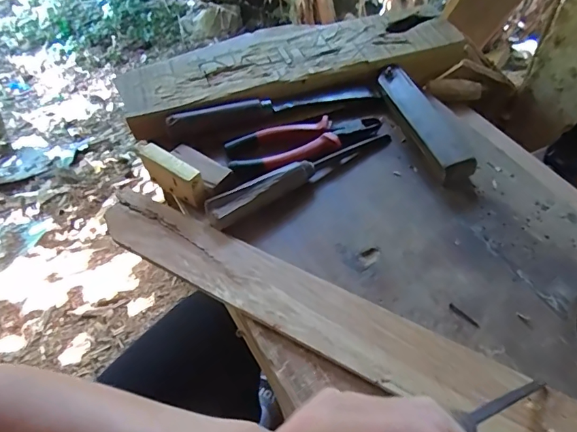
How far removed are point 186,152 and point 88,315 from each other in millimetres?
979

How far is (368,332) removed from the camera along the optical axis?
0.381 meters

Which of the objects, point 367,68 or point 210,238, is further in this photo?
point 367,68

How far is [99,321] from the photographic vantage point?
1289 millimetres

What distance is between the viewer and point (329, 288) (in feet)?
1.342

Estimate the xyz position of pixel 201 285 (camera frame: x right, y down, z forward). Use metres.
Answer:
(-0.081, 0.065, 0.418)

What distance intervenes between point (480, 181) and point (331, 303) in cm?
22.6

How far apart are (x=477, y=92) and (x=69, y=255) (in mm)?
1529

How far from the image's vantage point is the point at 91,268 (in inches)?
60.30

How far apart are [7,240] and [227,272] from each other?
5.746 ft

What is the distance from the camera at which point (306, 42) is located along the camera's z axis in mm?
613

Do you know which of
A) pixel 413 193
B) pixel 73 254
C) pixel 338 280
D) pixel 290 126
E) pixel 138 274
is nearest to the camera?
pixel 338 280

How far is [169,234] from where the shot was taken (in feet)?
1.509

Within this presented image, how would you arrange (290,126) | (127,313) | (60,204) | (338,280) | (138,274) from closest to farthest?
(338,280) → (290,126) → (127,313) → (138,274) → (60,204)

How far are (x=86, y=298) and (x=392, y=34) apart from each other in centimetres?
124.4

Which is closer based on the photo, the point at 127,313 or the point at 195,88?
the point at 195,88

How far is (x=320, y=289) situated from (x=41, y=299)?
134.8 centimetres

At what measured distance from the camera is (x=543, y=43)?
2.240ft

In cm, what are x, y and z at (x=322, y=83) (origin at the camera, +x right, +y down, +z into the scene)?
(4.5, -17.2, 57.7)

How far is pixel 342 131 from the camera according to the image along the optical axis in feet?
1.738

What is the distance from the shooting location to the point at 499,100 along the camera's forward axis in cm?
81.0

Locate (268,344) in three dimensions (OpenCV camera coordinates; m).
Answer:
(-0.018, 0.113, 0.391)

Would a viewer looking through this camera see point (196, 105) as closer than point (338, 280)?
No
